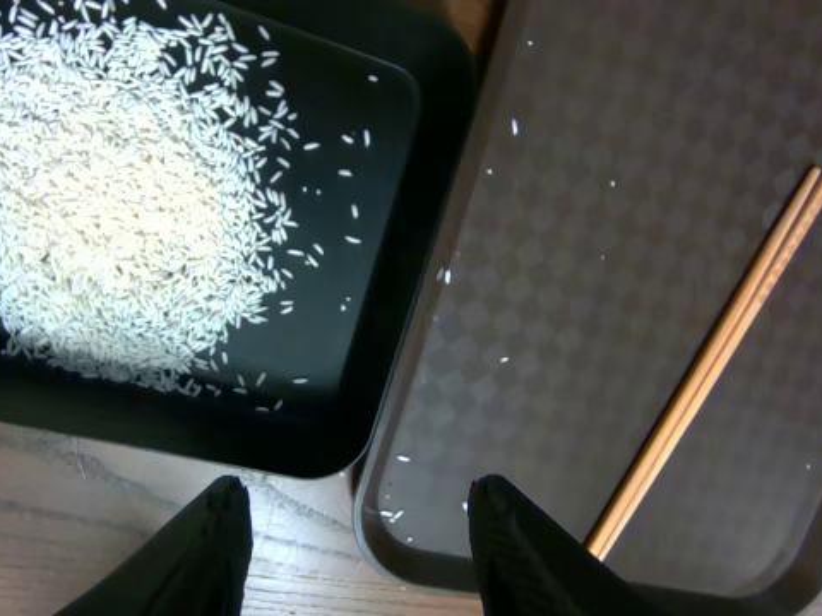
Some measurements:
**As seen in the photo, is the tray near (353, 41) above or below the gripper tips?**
above

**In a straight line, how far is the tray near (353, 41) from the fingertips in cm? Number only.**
19.7

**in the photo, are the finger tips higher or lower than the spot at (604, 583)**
higher

